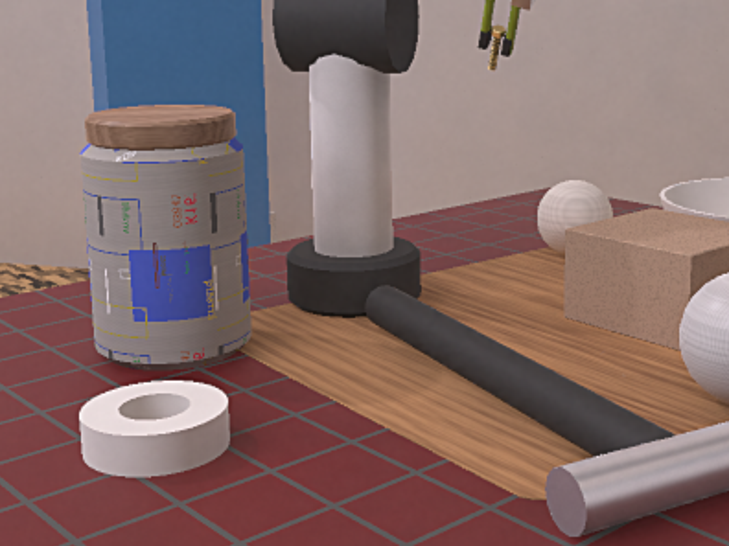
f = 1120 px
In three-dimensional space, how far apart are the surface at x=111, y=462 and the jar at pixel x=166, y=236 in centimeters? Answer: 14 centimetres
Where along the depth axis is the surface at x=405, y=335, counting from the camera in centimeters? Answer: 63 centimetres
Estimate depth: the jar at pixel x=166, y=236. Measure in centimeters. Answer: 60 centimetres
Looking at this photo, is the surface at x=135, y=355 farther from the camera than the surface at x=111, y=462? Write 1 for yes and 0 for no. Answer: 1
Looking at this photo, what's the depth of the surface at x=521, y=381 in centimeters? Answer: 53 centimetres
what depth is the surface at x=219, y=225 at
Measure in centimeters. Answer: 61 centimetres
